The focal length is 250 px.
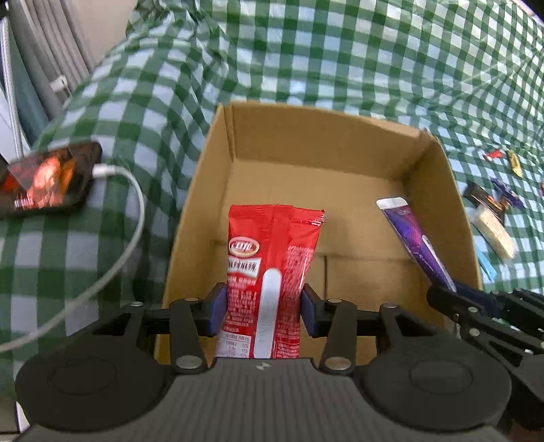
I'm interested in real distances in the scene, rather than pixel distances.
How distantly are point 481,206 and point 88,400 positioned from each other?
529mm

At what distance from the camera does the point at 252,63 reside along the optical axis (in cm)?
43.8

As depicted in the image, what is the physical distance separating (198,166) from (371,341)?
0.251 m

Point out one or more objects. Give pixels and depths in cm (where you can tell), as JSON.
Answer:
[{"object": "white cable", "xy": [141, 212]}, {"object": "open cardboard box", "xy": [323, 112], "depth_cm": 26.4}, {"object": "phone", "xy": [44, 180]}, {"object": "red snack packet", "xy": [272, 244], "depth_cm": 14.3}]

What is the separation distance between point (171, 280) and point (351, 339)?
13.9 cm

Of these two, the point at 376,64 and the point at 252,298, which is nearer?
the point at 252,298

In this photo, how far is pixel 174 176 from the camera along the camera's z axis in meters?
0.324

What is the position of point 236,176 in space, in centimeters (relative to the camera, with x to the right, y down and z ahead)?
(-3.7, -6.8, 33.3)

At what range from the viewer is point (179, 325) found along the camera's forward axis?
7.8 cm

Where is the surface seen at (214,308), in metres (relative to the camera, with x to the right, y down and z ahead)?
(-0.022, 0.035, 0.104)

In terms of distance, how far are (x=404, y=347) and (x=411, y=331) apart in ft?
0.070

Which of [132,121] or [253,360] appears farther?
[132,121]

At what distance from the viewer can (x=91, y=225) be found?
18.2 centimetres

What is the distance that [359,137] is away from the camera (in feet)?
0.935

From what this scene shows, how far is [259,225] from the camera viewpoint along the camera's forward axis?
5.82 inches

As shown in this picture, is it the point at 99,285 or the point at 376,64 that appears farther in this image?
the point at 376,64

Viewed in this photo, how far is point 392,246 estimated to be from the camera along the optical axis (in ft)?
0.965

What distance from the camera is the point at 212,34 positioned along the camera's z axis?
0.377m
